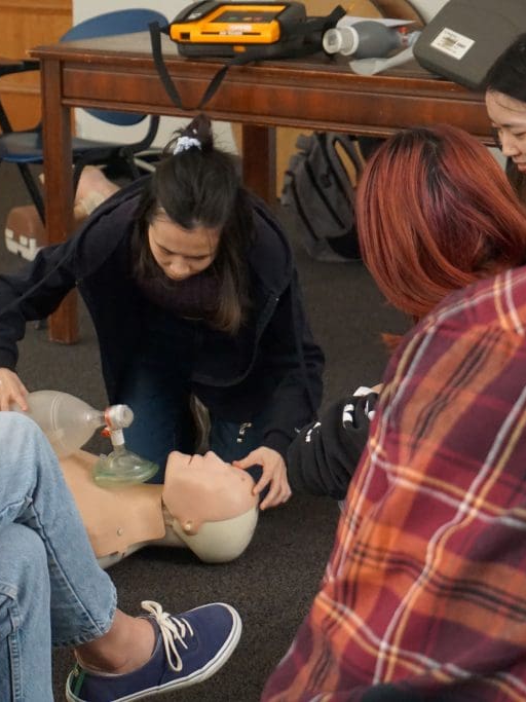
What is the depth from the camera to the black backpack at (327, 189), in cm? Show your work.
Opposite edges: (324, 132), (319, 260)
True size parallel to the image plane: about 38.8 cm
Size in the image = sqrt((324 - 319)^2 + (260 - 132)^2) = 128 px
Focal length: about 1230 px
Depth = focal length * true size / size in the image = 1230 * 38.8 / 128 = 372.8 cm
